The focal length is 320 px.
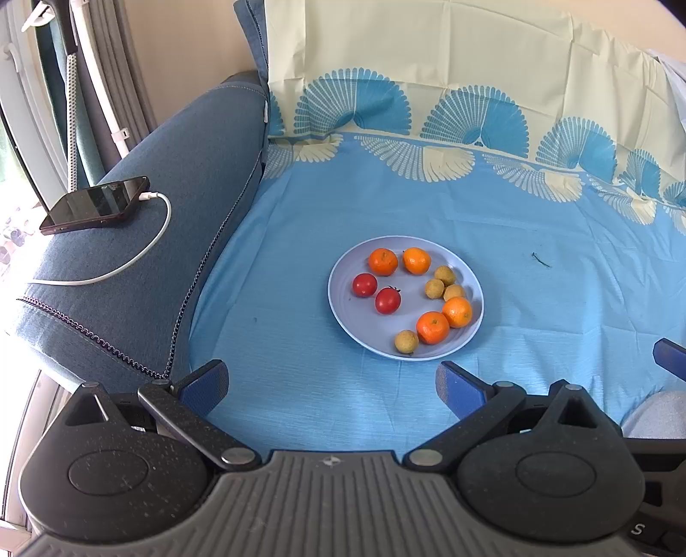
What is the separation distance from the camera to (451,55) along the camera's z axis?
50.2 centimetres

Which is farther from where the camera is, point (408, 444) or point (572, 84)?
point (572, 84)

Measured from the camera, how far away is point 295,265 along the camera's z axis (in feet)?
1.43

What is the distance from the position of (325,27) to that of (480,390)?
69.0 centimetres

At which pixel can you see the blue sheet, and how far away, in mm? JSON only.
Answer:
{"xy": [535, 309], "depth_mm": 373}

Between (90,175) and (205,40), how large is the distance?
483 mm

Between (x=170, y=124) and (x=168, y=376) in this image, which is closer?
(x=168, y=376)

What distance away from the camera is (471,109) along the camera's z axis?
1.871ft

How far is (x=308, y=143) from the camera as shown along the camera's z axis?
0.63 m

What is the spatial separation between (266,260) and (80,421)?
383 mm

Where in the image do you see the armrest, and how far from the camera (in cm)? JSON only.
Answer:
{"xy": [128, 266], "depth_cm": 24.7}

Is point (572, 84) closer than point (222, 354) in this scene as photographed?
No

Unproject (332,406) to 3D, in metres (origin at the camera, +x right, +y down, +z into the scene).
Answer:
(-0.002, 0.122, 0.310)

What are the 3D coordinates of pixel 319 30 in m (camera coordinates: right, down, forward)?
(-0.031, -0.523, 0.494)

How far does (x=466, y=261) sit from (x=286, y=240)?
10.48 inches

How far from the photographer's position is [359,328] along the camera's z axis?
36.3 cm

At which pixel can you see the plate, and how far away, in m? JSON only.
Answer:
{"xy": [343, 300], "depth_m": 0.389}

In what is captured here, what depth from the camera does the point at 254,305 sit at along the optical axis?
1.291 ft

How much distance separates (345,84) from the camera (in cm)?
56.2

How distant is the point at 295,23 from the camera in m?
0.49
